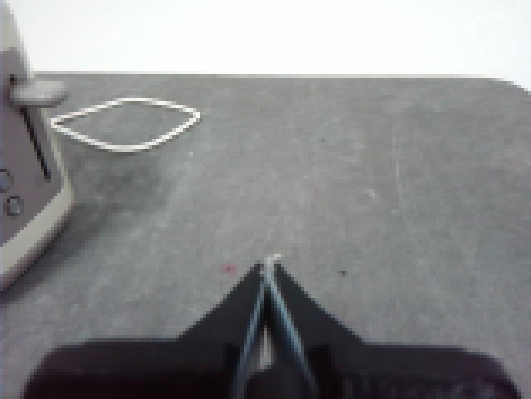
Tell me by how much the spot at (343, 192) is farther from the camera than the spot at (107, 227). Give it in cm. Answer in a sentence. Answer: With the spot at (107, 227) set to zero depth, the spot at (343, 192) sits at 5.0 centimetres.
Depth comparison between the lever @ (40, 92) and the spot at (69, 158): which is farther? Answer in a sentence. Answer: Of the lever @ (40, 92) and the spot at (69, 158), the camera is farther from the spot at (69, 158).
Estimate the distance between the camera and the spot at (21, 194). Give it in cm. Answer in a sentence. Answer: The camera sees the spot at (21, 194) at a depth of 25.9 centimetres.
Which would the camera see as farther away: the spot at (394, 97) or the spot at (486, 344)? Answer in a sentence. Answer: Between the spot at (486, 344) and the spot at (394, 97), the one that lies farther from the camera is the spot at (394, 97).
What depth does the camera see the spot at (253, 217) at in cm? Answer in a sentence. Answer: The distance from the camera to the spot at (253, 217) is 34.8 centimetres.
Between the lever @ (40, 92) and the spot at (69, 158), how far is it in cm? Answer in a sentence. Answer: The spot at (69, 158) and the lever @ (40, 92) sit about 21.6 centimetres from each other.
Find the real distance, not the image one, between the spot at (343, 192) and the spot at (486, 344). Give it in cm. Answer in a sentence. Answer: Going straight from the spot at (343, 192) to the spot at (486, 344) covers 18.5 centimetres.
